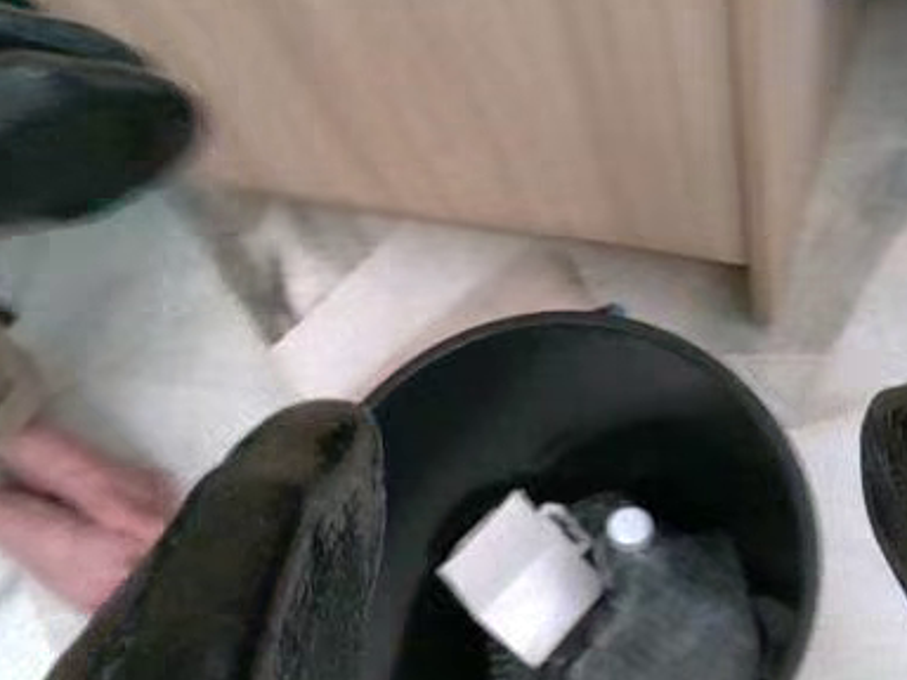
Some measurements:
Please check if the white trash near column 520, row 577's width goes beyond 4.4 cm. Yes
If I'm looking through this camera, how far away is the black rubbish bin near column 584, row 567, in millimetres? Approx. 628 mm
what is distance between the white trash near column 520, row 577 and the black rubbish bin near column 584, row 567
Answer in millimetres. Approx. 42 mm
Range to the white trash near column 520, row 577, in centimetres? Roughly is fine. Approx. 63 cm
